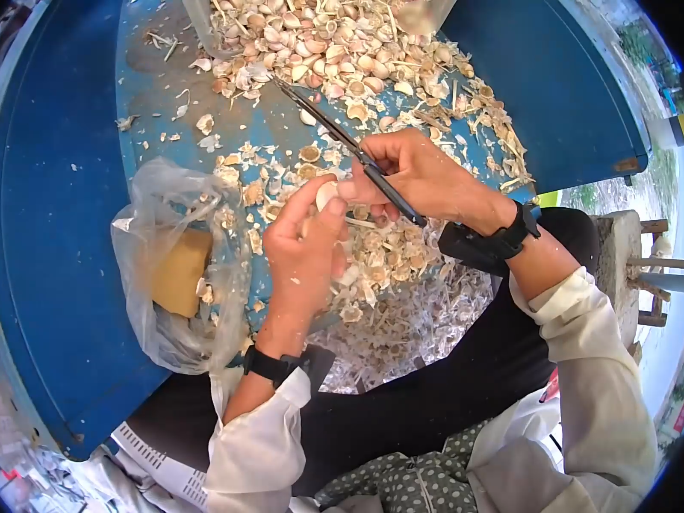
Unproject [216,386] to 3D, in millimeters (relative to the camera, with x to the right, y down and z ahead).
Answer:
(-129, 137, 228)

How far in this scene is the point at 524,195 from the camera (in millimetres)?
354

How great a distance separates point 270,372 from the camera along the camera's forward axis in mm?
218

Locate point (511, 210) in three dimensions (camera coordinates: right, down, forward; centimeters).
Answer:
(14.5, -3.9, 18.8)

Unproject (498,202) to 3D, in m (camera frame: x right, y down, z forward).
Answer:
(0.130, -0.044, 0.187)

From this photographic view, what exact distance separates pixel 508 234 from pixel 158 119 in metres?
0.462

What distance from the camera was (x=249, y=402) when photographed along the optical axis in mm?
211

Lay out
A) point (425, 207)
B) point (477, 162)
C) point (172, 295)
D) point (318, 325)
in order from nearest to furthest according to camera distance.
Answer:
point (425, 207)
point (172, 295)
point (318, 325)
point (477, 162)

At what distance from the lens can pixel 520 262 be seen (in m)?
0.213

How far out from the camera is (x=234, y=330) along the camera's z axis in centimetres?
26.4

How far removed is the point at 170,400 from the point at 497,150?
57.9 centimetres

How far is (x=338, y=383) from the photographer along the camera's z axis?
1.973ft

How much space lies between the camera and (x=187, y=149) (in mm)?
292

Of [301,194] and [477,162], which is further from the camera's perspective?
[477,162]

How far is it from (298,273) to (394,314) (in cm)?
36.1

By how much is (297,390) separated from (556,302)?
26.3cm

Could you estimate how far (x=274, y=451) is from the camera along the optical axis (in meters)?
0.186

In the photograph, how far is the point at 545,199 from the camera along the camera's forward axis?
2.090 ft

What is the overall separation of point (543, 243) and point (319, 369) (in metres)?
0.265

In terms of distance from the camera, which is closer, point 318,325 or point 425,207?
point 425,207

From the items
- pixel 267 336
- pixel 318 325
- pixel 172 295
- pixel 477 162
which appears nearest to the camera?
pixel 267 336

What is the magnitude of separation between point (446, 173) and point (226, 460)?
0.322 m

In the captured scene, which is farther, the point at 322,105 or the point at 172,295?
the point at 322,105
